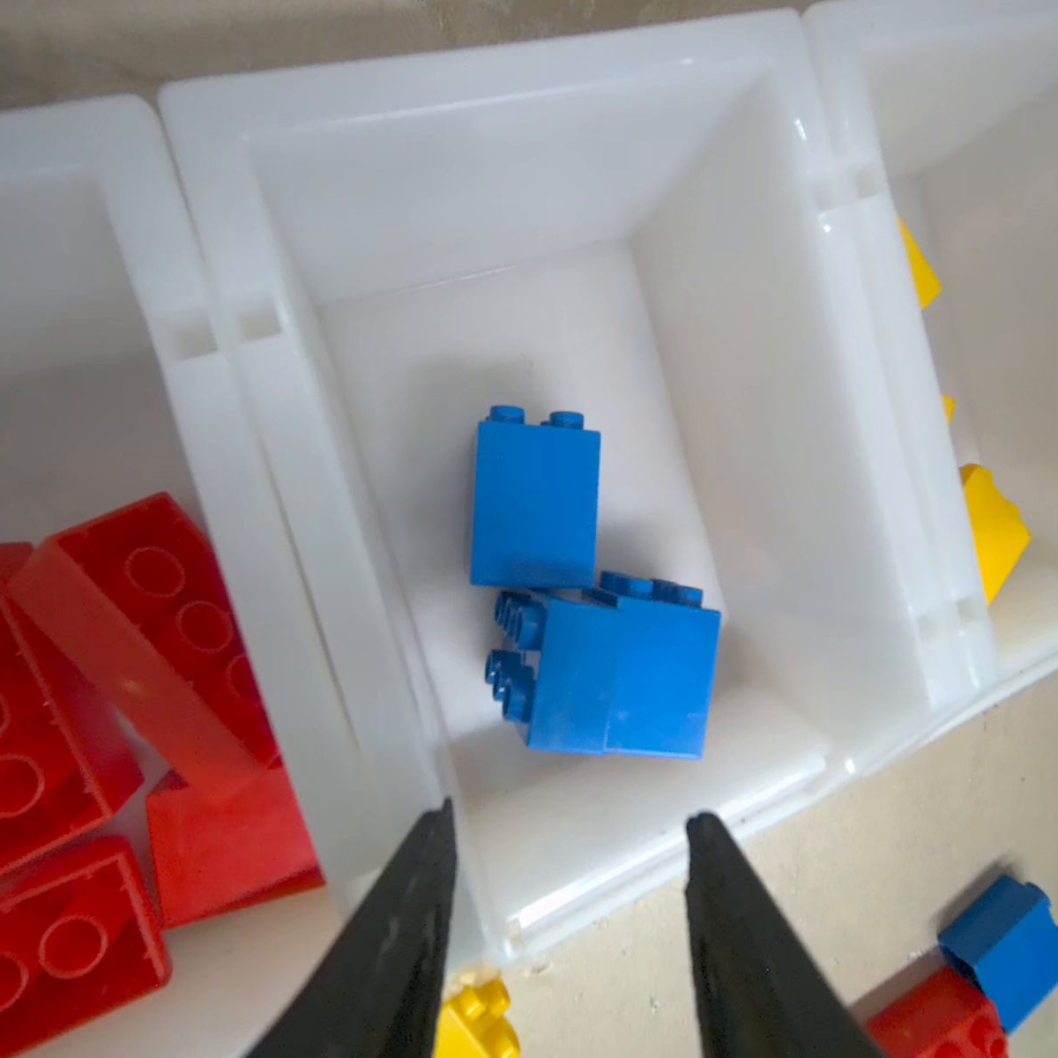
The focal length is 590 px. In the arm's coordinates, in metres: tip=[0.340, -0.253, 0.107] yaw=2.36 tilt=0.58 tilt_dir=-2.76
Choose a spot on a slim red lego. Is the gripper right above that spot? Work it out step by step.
Slim red lego: at (0, 740)
Spot straight below the gripper: (496, 714)
Error right in the image ≈ -0.112 m
Error up in the image ≈ 0.006 m, ignoring height (the point only appears below the landing spot because of the viewpoint)
Image right, in the arm's axes = (cos(yaw), sin(yaw)) = (cos(2.36), sin(2.36)) = (-0.710, 0.704)
Image up, in the arm's axes = (-sin(yaw), cos(yaw)) = (-0.704, -0.710)
Move = error right × image right + error up × image up = -0.112 × (-0.710, 0.704) + 0.006 × (-0.704, -0.710) = (0.075, -0.083) m
Goal = tip + move = (0.340, -0.253) + (0.075, -0.083) = (0.415, -0.336) m
Distance to move = √(0.075² + (-0.083)²) = 0.112 m
Lined up (within 0.02 m)? 0.112 ≥ 0.02, so no
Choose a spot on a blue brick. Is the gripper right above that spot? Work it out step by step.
Blue brick: at (606, 663)
Spot straight below the gripper: (496, 714)
Error right in the image ≈ 0.019 m
Error up in the image ≈ 0.020 m
Image right, in the arm's axes = (cos(yaw), sin(yaw)) = (cos(2.36), sin(2.36)) = (-0.710, 0.704)
Image up, in the arm's axes = (-sin(yaw), cos(yaw)) = (-0.704, -0.710)
Move = error right × image right + error up × image up = 0.019 × (-0.710, 0.704) + 0.020 × (-0.704, -0.710) = (-0.028, -0.001) m
Goal = tip + move = (0.340, -0.253) + (-0.028, -0.001) = (0.312, -0.254) m
Distance to move = √((-0.028)² + (-0.001)²) = 0.028 m
Lined up (within 0.02 m)? 0.028 ≥ 0.02, so no
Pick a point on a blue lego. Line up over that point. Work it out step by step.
Blue lego: at (535, 465)
Spot straight below the gripper: (496, 714)
Error right in the image ≈ 0.005 m
Error up in the image ≈ 0.066 m
Image right, in the arm's axes = (cos(yaw), sin(yaw)) = (cos(2.36), sin(2.36)) = (-0.710, 0.704)
Image up, in the arm's axes = (-sin(yaw), cos(yaw)) = (-0.704, -0.710)
Move = error right × image right + error up × image up = 0.005 × (-0.710, 0.704) + 0.066 × (-0.704, -0.710) = (-0.050, -0.043) m
Goal = tip + move = (0.340, -0.253) + (-0.050, -0.043) = (0.290, -0.296) m
Distance to move = √((-0.050)² + (-0.043)²) = 0.066 m
Already lined up (within 0.02 m)? 0.066 ≥ 0.02, so no
